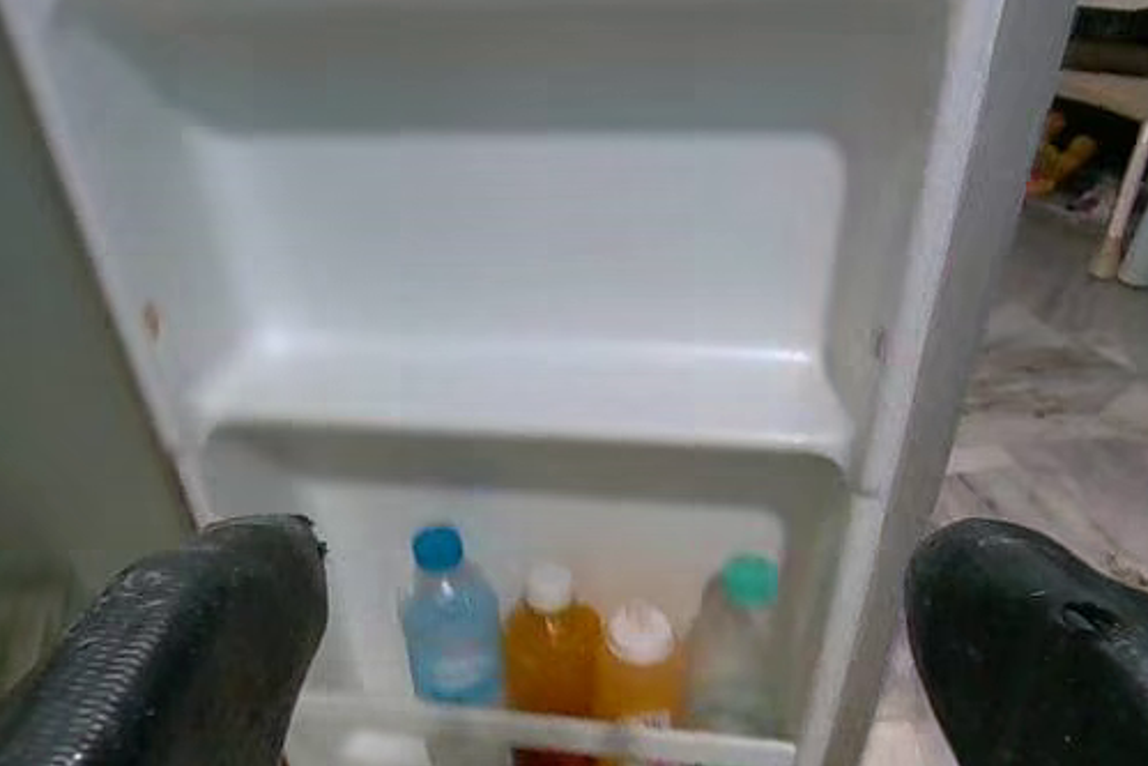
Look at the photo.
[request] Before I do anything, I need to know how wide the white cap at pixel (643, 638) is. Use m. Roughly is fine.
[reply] 0.04 metres
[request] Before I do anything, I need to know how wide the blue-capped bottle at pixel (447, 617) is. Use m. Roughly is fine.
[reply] 0.06 metres
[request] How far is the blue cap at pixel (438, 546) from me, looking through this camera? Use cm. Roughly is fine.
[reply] 54 centimetres
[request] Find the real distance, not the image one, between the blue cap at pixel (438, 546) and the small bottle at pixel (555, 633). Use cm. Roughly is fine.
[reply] 9 centimetres
